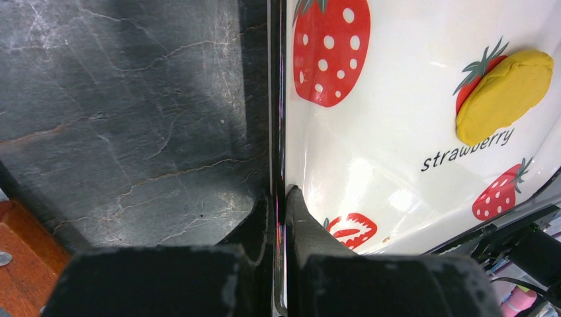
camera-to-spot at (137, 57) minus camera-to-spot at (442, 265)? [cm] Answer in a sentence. Measured from the camera, the spot at (137, 57) sits behind the spot at (442, 265) by 6.0 cm.
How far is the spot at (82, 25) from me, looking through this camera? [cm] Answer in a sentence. The camera is separated from the spot at (82, 25) by 8.2 cm.
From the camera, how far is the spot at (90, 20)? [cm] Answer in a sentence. The z-distance from the camera to the spot at (90, 20) is 8.2 cm.
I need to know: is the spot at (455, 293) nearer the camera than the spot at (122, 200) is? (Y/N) Y
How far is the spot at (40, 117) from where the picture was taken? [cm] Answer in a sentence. Seen from the camera, the spot at (40, 117) lies at a depth of 8.9 cm.
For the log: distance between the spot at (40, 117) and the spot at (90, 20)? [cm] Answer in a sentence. The real-world distance between the spot at (40, 117) and the spot at (90, 20) is approximately 3.5 cm.
